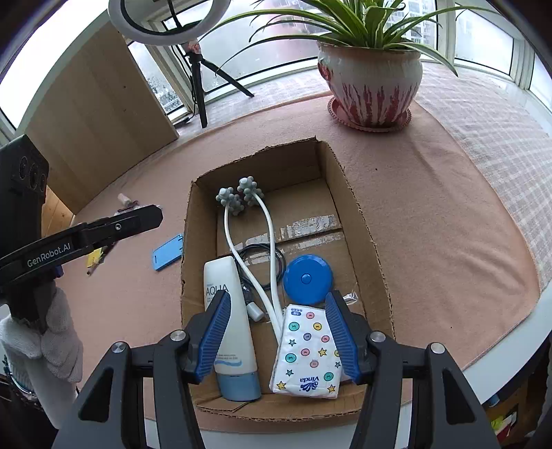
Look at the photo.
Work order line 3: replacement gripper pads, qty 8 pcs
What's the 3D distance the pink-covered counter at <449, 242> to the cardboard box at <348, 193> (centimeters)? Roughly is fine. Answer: My estimate is 14 cm.
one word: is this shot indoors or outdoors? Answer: Indoors
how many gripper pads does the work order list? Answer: 8 pcs
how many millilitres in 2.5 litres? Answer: 2.5 litres is 2500 millilitres.
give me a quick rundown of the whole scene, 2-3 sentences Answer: An open cardboard box sits on a pinkish-brown covered surface by some windows, holding a white and blue bottle, a blue round object, a dark coiled cable, a patterned white item and white tubing with grey knobbly ends. A potted plant stands behind it, and a small tripod with a ring-shaped top is at the back left. Black gripper fingers come in from the bottom, with another black arm on the left.
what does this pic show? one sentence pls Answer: A wrist-camera view of black gripper fingers over an open box of mixed items, on a covered surface near windows with a potted plant.
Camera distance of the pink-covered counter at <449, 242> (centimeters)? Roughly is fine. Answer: 19 cm.
